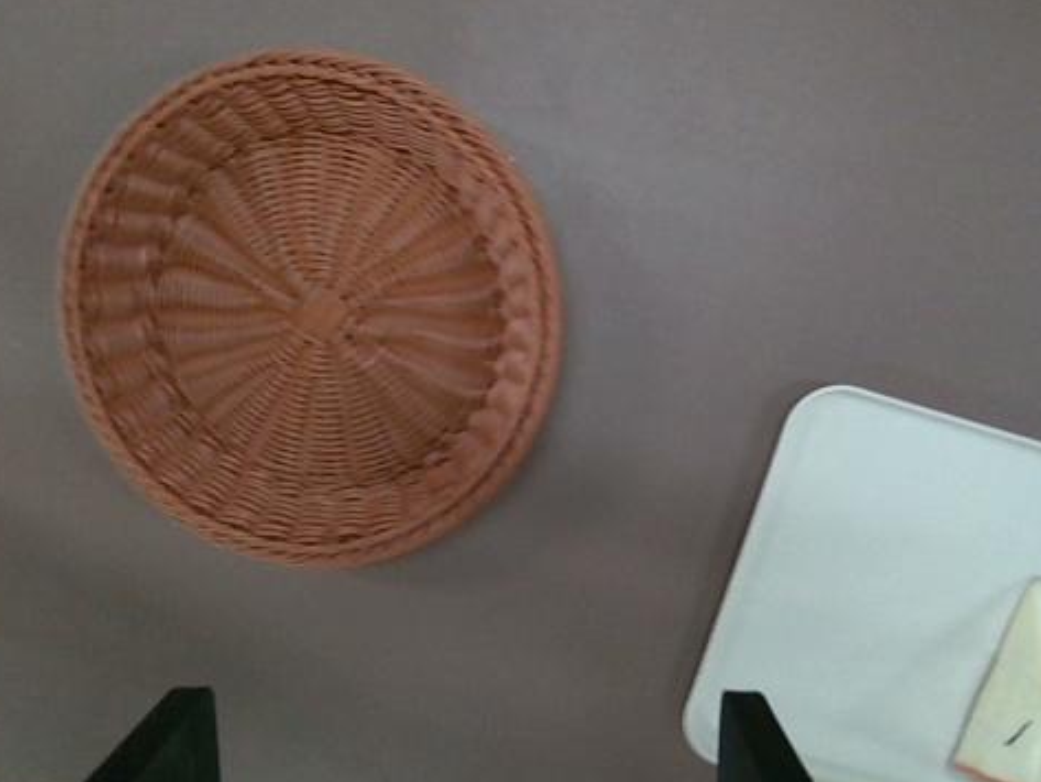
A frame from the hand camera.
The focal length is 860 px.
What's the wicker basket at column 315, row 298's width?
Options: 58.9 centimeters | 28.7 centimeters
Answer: 28.7 centimeters
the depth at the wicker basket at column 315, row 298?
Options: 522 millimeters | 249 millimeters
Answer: 522 millimeters
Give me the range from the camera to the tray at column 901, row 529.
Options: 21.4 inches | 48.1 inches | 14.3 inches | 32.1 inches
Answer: 21.4 inches
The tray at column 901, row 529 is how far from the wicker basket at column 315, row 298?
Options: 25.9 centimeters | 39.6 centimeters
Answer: 39.6 centimeters
